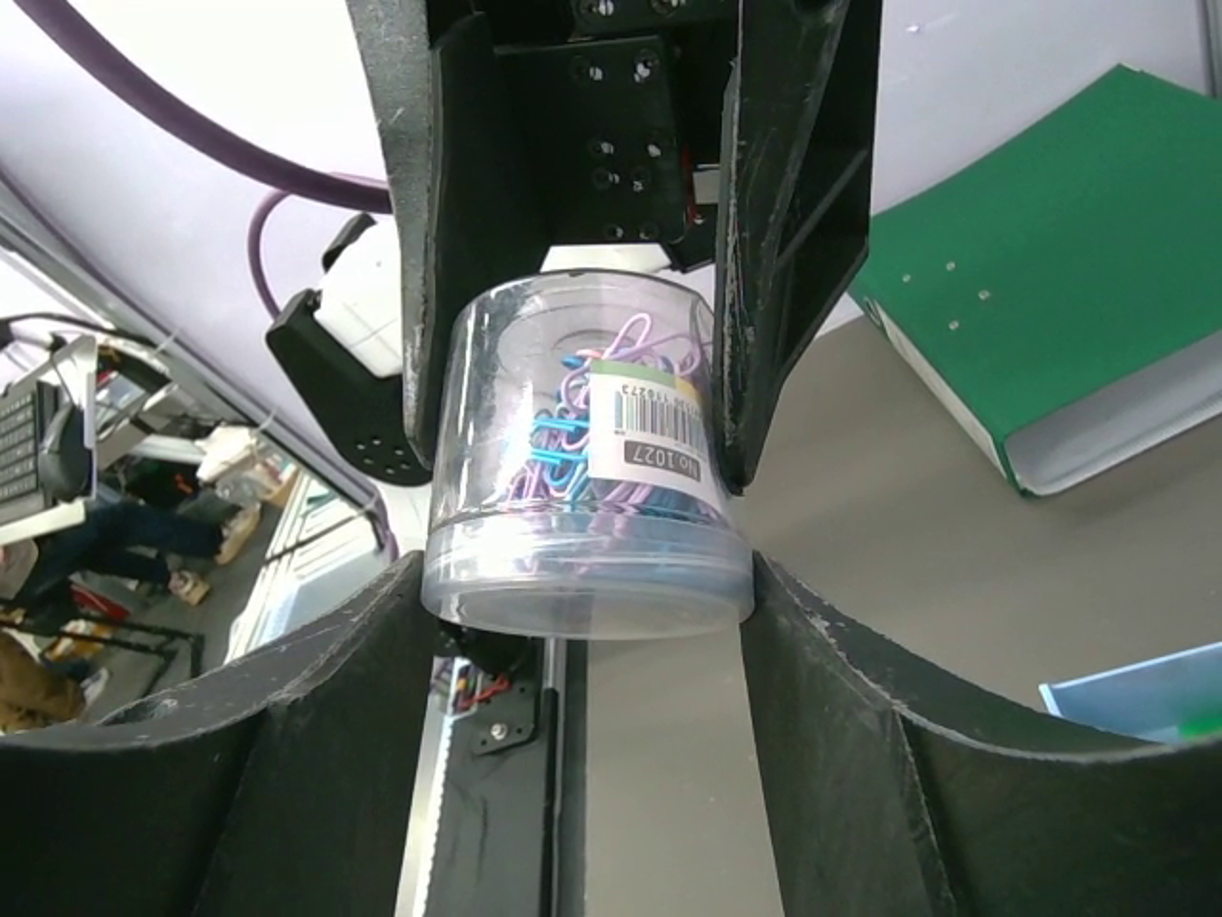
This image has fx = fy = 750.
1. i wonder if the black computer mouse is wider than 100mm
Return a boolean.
false
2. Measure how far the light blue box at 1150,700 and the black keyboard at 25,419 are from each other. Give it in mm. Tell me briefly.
Approximately 990mm.
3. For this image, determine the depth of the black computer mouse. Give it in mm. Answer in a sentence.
I'd say 727mm.
